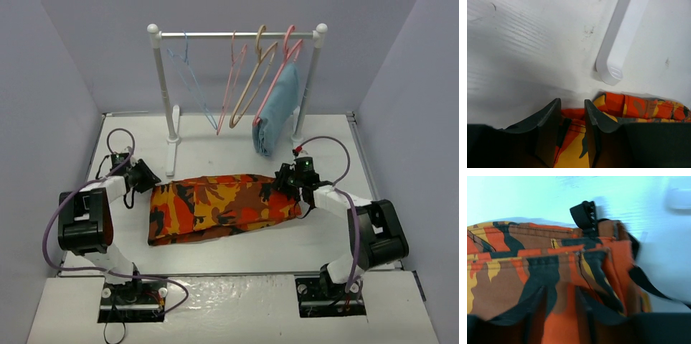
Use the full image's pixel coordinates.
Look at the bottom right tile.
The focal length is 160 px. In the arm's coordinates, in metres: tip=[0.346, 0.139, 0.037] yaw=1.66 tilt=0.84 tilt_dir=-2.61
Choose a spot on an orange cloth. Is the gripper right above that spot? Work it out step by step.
Orange cloth: pixel (512, 263)
Where the gripper would land: (560, 289)
Offset right in the picture ≈ -0.059 m
Offset up in the picture ≈ 0.021 m
Picture right, in the arm's axes = (cos(yaw), sin(yaw)) = (cos(1.66), sin(1.66)) = (-0.089, 0.996)
Picture up, in the arm's axes = (-sin(yaw), cos(yaw)) = (-0.996, -0.089)
Move = offset right · picture right + offset up · picture up = -0.059 · (-0.089, 0.996) + 0.021 · (-0.996, -0.089) = (-0.016, -0.061) m
Target = tip + move = (0.346, 0.139) + (-0.016, -0.061) = (0.330, 0.078) m
Length of the move = √((-0.016)² + (-0.061)²) = 0.063 m
Lined up (within 0.02 m)? 0.063 ≥ 0.02, so no
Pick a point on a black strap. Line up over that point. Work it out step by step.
Black strap: pixel (585, 214)
Where the gripper would land: (560, 289)
Offset right in the picture ≈ 0.022 m
Offset up in the picture ≈ 0.065 m
Picture right, in the arm's axes = (cos(yaw), sin(yaw)) = (cos(1.66), sin(1.66)) = (-0.089, 0.996)
Picture up, in the arm's axes = (-sin(yaw), cos(yaw)) = (-0.996, -0.089)
Move = offset right · picture right + offset up · picture up = 0.022 · (-0.089, 0.996) + 0.065 · (-0.996, -0.089) = (-0.067, 0.016) m
Target = tip + move = (0.346, 0.139) + (-0.067, 0.016) = (0.279, 0.155) m
Length of the move = √((-0.067)² + 0.016²) = 0.069 m
Lined up already (within 0.02 m)? 0.069 ≥ 0.02, so no
